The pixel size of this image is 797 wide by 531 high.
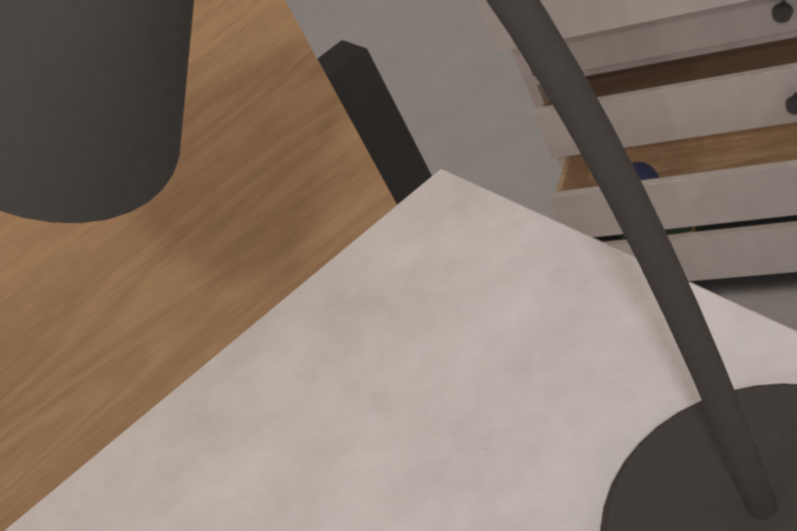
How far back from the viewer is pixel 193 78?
778mm

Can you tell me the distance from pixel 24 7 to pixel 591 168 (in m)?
0.166

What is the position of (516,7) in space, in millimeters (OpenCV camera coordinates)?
(32, -69, 297)

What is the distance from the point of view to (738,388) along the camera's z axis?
1.661ft

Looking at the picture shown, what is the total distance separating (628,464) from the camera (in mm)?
478

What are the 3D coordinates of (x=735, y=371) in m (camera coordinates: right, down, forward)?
(0.156, 0.049, 0.514)

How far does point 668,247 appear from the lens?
351mm

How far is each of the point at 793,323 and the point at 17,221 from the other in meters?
1.182

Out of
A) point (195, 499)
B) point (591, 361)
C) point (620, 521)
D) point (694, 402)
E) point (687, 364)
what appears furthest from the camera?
point (195, 499)

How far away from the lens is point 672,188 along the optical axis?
62.64 inches

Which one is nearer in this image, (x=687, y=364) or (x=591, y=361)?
(x=687, y=364)

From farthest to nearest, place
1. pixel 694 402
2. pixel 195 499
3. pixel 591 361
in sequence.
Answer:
1. pixel 195 499
2. pixel 591 361
3. pixel 694 402

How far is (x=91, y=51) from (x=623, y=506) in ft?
0.947

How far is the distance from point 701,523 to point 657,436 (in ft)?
0.164

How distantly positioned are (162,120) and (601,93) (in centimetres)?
151.5

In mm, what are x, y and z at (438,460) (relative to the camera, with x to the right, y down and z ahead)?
(20, 97, 551)

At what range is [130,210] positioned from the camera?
1.141 ft

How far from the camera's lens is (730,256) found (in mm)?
1647

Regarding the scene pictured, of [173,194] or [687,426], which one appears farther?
[173,194]

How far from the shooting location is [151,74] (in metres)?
0.318

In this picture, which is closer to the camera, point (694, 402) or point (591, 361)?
point (694, 402)

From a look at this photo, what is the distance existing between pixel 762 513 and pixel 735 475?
0.077 feet

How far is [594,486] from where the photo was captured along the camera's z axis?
500mm
